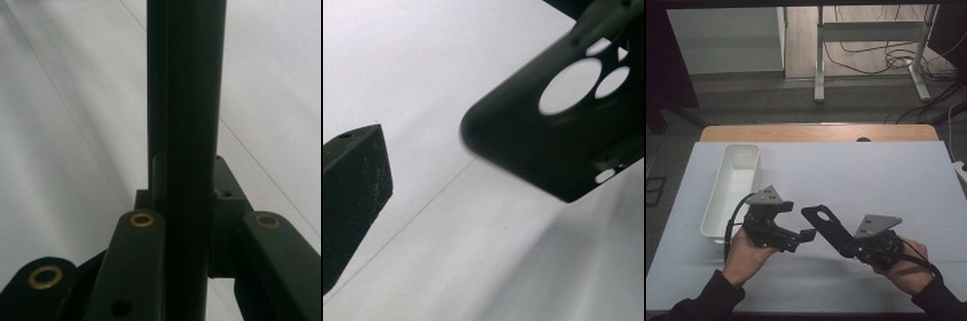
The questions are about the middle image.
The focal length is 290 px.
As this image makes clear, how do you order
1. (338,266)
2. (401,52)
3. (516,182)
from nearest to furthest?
(338,266) < (516,182) < (401,52)

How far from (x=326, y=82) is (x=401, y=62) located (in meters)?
0.076

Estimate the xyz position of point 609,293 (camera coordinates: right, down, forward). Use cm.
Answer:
(9.9, 10.4, 21.6)

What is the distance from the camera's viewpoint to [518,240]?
22.7 cm

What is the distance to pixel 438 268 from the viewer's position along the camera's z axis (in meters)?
0.204

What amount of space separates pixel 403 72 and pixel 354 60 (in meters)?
0.048

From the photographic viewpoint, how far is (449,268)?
0.205 metres

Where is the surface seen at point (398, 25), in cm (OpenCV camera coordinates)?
(-10.0, -16.0, 35.5)

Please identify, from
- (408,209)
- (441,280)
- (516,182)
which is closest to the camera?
(441,280)

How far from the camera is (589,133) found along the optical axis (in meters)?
0.160

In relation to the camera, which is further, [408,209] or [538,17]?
[538,17]

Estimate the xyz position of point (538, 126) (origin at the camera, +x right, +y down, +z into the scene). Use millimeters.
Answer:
(29, -18, 150)

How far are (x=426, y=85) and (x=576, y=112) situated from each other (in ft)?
0.644

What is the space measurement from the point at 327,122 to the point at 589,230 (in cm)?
24.2

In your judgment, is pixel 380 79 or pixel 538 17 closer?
pixel 380 79

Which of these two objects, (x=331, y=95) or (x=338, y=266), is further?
(x=331, y=95)

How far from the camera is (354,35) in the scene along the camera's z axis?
1.073 ft

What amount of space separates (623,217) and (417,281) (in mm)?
189

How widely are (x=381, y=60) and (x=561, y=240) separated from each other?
0.254 m

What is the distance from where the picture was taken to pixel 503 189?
252mm

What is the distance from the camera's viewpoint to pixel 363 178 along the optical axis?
0.261 ft

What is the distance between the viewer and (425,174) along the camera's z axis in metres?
0.245

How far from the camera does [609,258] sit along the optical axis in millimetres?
233
